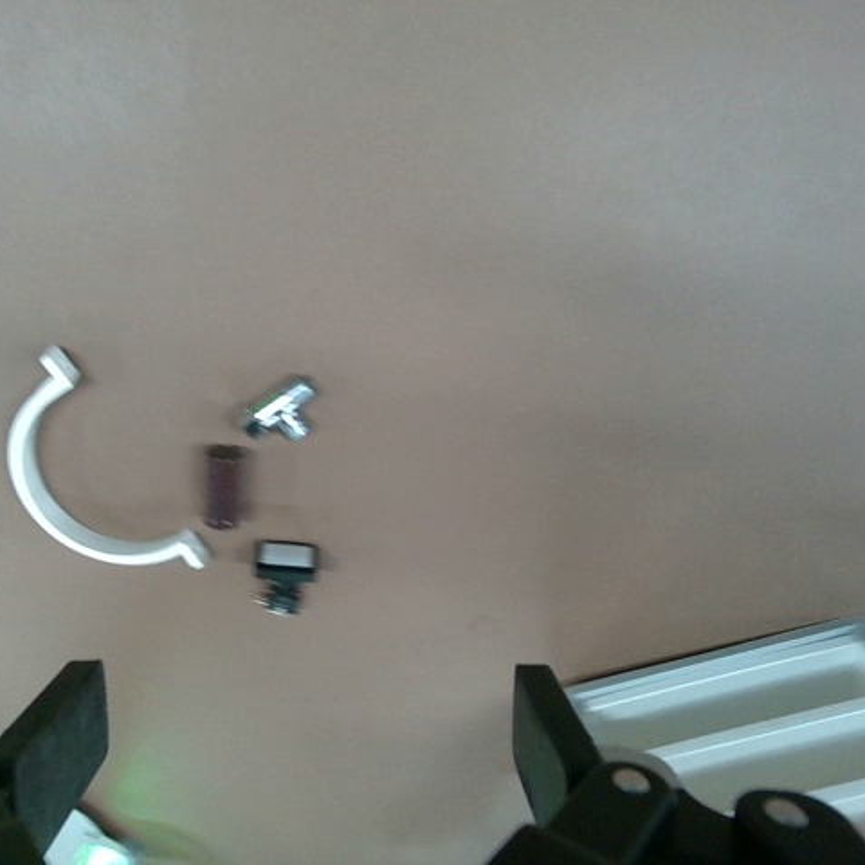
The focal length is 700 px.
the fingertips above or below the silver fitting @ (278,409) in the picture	Below
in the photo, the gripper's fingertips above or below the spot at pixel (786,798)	Above
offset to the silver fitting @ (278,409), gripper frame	4.6 cm to the left, 5.3 cm up, 36.1 cm forward
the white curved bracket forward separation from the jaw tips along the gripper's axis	37.3 cm
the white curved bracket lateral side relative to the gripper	Left
